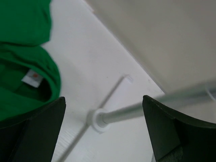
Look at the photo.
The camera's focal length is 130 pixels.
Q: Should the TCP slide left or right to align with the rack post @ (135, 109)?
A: right
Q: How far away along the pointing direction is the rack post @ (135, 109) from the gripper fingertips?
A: 25 mm
